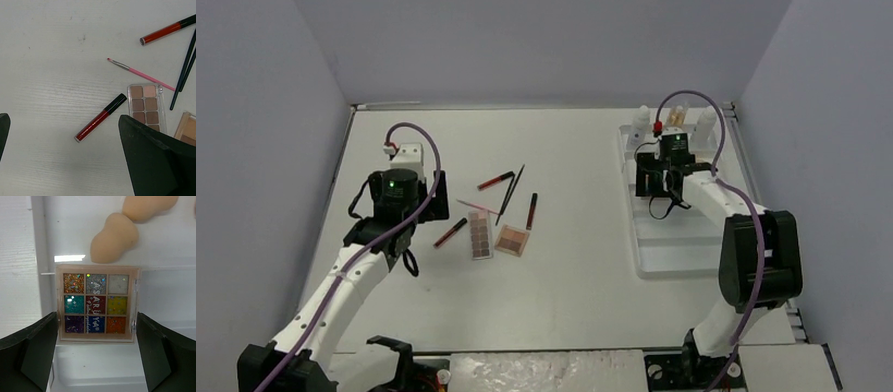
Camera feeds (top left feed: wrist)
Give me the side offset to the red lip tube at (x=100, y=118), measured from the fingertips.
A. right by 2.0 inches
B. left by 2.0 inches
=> A. right by 2.0 inches
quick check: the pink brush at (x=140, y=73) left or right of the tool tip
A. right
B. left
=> A. right
